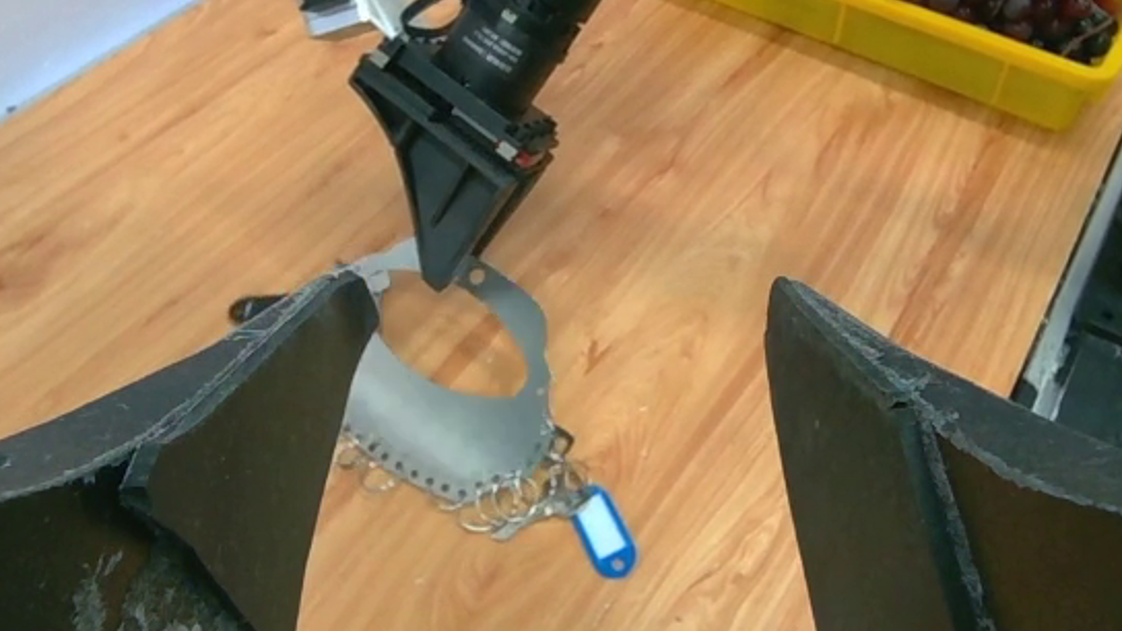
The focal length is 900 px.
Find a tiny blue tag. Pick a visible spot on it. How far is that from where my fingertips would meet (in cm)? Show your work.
Where the fingertips would meet: at (556, 294), depth ≈ 14.9 cm
Tiny blue tag: at (601, 526), depth ≈ 44.1 cm
Forward = object depth − fingertip depth = 44.1 − 14.9 = 29.2 cm
Right of the fingertips ≈ 2.0 cm
Down from the fingertips ≈ 14.9 cm
Straight-line distance = √(forward² + right² + down²) = √(29.2² + 2.0² + 14.9²) = 32.8 cm
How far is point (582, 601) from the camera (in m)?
0.42
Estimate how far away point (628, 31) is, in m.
0.73
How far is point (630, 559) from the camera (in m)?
0.43
